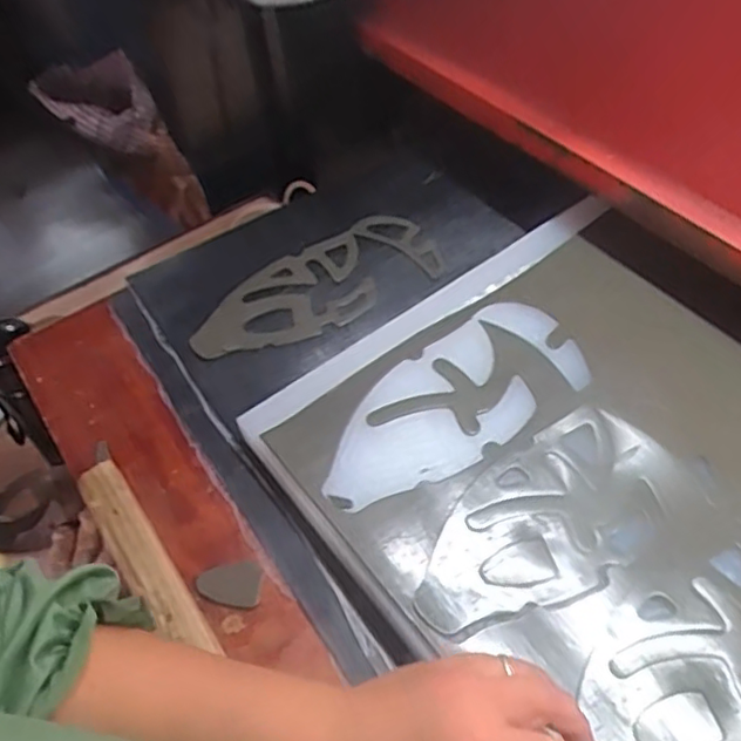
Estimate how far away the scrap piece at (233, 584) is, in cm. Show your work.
Edge pixels: (194, 584), (261, 584)
Real size ≈ 4.8 cm
Size in the image = 261 − 194 = 67 px
Focal length ≈ 710 px
Depth = focal length × real size ÷ size in the image = 710 × 4.8 ÷ 67 = 50.9 cm
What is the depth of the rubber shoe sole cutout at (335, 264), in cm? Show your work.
Edge pixels: (192, 351), (431, 239)
Real size ≈ 25.4 cm
Size in the image = √((431 − 192)² + (351 − 239)²) = 264 px
Depth = focal length × real size ÷ size in the image = 710 × 25.4 ÷ 264 = 68.3 cm
